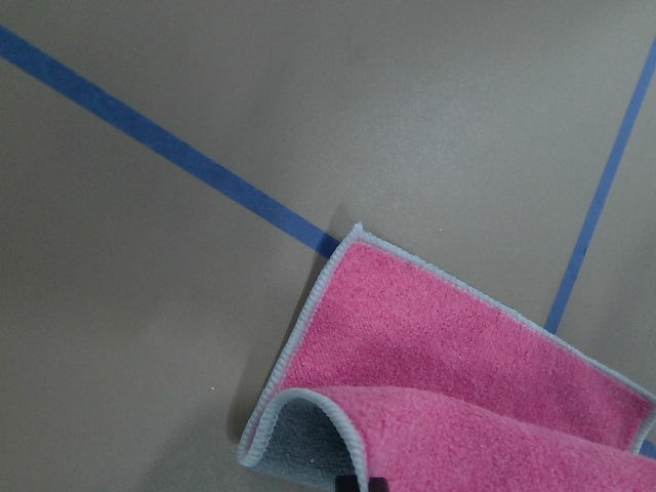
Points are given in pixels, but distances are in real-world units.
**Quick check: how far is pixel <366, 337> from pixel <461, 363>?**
60 millimetres

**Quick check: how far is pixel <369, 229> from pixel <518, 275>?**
97 millimetres

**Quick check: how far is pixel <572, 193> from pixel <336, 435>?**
200 millimetres

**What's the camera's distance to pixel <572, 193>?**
285 millimetres

